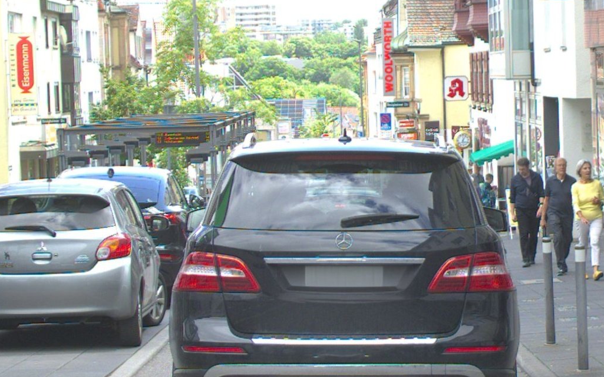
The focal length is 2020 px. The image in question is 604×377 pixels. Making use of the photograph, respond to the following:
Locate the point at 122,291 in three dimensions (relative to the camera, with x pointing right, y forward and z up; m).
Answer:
(-1.54, 17.37, -0.88)

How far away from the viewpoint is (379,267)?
10359 mm

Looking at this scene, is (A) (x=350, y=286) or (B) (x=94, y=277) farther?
(B) (x=94, y=277)

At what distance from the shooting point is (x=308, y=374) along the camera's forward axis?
405 inches

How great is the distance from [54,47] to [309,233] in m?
64.2

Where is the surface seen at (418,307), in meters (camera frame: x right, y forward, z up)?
(0.60, 10.40, -0.61)

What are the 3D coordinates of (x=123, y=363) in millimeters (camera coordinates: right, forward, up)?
(-1433, 16214, -1398)

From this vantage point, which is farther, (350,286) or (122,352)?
(122,352)

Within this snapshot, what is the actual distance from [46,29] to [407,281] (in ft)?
229

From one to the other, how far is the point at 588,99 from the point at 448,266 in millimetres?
29204

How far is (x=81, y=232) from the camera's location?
17426mm

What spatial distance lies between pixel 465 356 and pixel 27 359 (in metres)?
7.63

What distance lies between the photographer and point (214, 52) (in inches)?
2306

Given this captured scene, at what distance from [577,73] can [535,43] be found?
456cm

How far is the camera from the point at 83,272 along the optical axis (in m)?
17.3

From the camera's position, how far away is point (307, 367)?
10.4m

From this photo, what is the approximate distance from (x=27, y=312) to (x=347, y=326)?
745 cm

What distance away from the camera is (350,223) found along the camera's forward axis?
10444mm

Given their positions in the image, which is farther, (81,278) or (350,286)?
(81,278)

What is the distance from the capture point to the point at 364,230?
10398mm

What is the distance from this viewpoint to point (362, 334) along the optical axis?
10.3 meters
